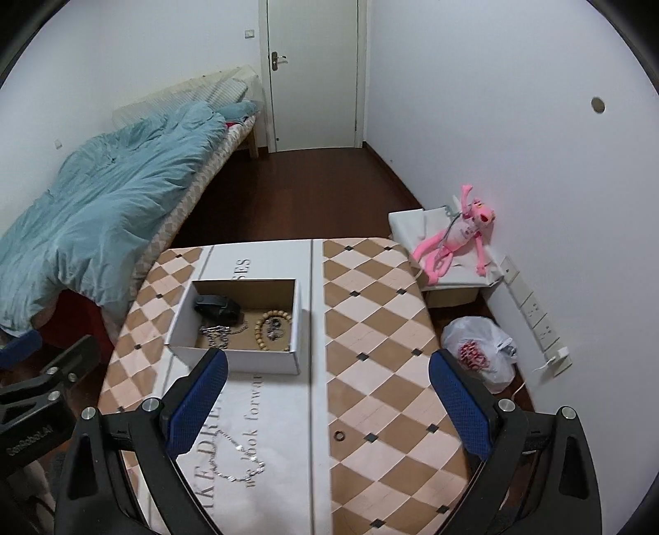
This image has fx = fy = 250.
Is the pink plush toy near (457,239) or the point at (353,70) the nearer one? the pink plush toy near (457,239)
What distance is the white plastic bag near (480,350) from the camera at? 62.9 cm
From the camera's point of view, is the point at (439,256) more than 49 cm away? True or false? true
Between the point at (499,284) and the point at (270,207), how much farther out is the latter? 73.3 cm
From this vantage point, how far off is the point at (184,217)? 73.0 cm
Looking at this photo, what's the depth of the point at (179,353)? 30.0 cm
